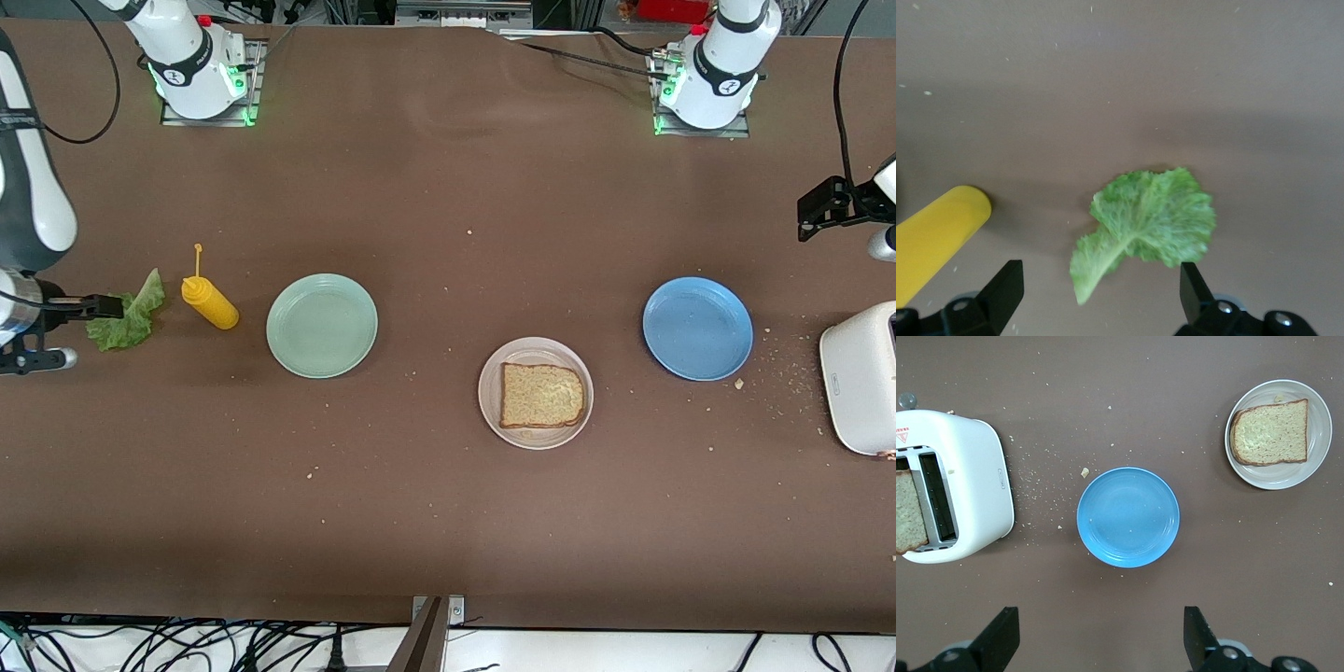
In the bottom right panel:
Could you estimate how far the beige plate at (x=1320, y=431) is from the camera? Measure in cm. 51.6 cm
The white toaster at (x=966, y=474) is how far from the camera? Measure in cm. 40.1 cm
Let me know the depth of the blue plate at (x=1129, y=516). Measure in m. 0.557 m
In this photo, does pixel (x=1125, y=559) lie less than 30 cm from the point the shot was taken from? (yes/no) no
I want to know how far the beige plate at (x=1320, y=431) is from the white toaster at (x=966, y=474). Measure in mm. 612 mm
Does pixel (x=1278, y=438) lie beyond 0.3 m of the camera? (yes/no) yes
